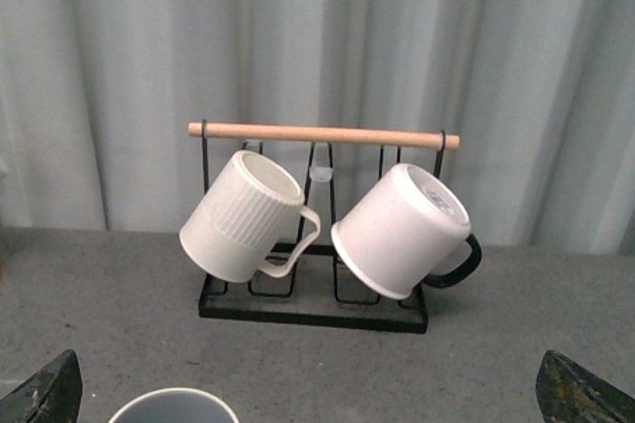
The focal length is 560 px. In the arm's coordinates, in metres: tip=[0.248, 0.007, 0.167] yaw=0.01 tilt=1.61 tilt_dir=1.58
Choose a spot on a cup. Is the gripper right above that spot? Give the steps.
Cup: pixel (409, 223)
Where the gripper would land: below the picture
Error right in the picture ≈ 0.114 m
Error up in the picture ≈ 0.330 m
Picture right, in the arm's axes = (cos(yaw), sin(yaw)) = (cos(0.01), sin(0.01)) = (1.000, 0.010)
Picture up, in the arm's axes = (-sin(yaw), cos(yaw)) = (-0.010, 1.000)
Move = error right · picture right + error up · picture up = 0.114 · (1.000, 0.010) + 0.330 · (-0.010, 1.000) = (0.111, 0.331) m
Goal = tip + move = (0.248, 0.007) + (0.111, 0.331) = (0.359, 0.338) m
Length of the move = √(0.111² + 0.331²) = 0.349 m
Lined up (within 0.02 m)? 0.349 ≥ 0.02, so no
